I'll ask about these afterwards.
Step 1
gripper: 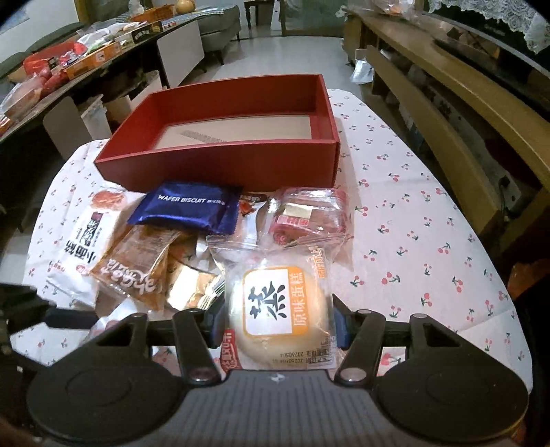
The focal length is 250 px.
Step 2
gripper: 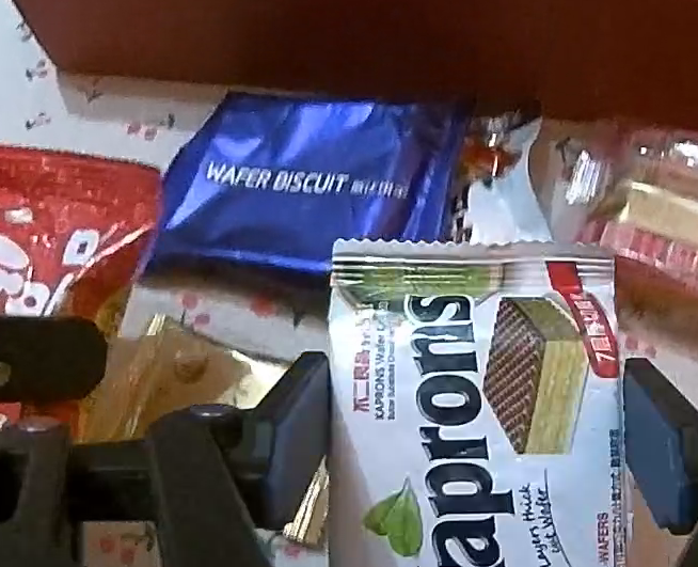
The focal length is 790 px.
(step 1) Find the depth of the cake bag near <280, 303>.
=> 112mm
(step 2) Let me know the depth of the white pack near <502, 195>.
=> 232mm
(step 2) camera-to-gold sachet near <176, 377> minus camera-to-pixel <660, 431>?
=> 124mm
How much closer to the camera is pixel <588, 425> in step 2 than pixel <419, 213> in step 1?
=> 121mm
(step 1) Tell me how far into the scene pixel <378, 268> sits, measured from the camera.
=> 220mm
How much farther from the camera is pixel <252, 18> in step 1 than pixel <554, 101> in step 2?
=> 2062mm
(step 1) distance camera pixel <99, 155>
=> 251mm
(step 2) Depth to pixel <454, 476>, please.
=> 132mm
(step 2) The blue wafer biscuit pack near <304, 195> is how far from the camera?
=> 245mm
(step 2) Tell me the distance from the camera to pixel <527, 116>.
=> 247mm
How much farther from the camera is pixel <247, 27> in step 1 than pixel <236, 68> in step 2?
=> 2020mm
